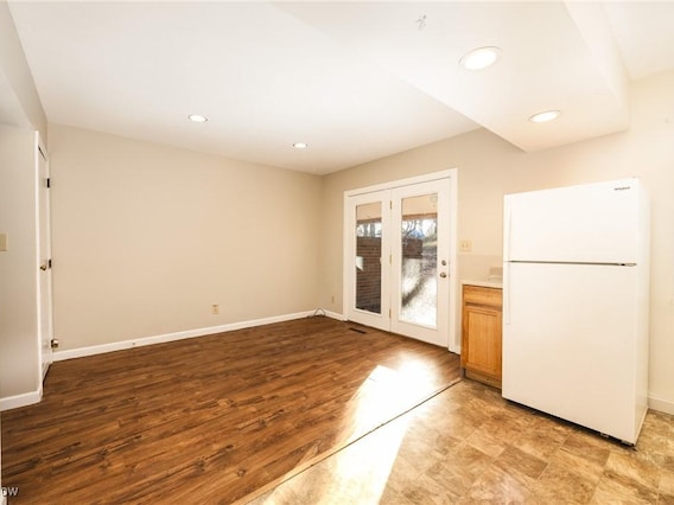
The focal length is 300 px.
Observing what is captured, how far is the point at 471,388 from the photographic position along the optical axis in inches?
102

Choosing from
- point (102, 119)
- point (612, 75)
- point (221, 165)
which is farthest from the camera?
point (221, 165)

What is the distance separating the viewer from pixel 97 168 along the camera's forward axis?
10.8 feet

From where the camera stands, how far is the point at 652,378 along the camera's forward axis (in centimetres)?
226

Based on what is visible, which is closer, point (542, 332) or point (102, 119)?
point (542, 332)

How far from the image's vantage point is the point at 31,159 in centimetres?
222

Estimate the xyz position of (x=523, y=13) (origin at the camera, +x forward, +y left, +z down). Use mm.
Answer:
(1228, -760, -974)

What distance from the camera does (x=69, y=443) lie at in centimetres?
178

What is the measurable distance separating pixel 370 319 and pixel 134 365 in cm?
301

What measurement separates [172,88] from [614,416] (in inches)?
153

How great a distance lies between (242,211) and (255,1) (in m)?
3.08

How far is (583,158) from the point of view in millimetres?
2587

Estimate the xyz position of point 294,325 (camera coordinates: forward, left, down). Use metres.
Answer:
(4.58, 0.65, 1.13)

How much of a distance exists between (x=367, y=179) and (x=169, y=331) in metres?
3.45

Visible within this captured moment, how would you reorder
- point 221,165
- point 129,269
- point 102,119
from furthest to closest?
point 221,165
point 129,269
point 102,119

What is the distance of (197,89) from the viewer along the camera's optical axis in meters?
2.42

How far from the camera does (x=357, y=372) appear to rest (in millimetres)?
2858

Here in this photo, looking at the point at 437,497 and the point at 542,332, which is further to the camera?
the point at 542,332

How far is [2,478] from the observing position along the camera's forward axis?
1490mm

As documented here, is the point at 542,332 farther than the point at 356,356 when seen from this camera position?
No

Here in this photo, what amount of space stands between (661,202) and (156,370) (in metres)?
4.45

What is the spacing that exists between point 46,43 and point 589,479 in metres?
4.06

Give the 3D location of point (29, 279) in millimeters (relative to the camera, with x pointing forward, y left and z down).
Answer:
(2249, 2368, 207)
